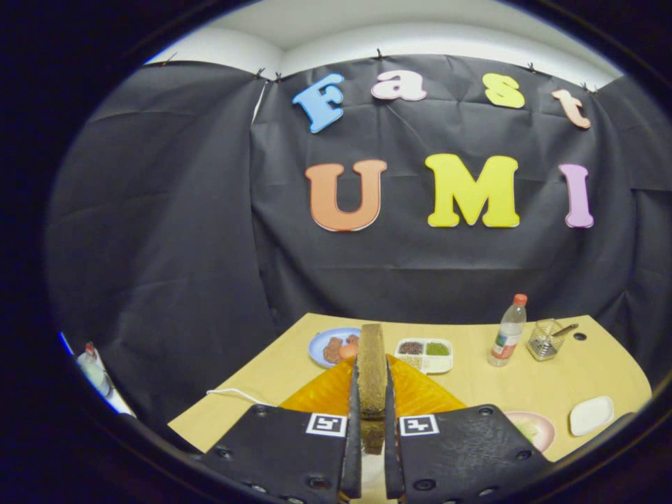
Find the distance between the table at 486,385 and the camera.
[A] 33.9 cm
[B] 16.0 cm
[A]
What is the depth value of the blue plate at 323,340?
[A] 43.0 cm
[B] 62.0 cm
[B]
Which one is closer up, the point at 420,299 or the white divided tray at 425,355?
[A] the point at 420,299
[B] the white divided tray at 425,355
[B]
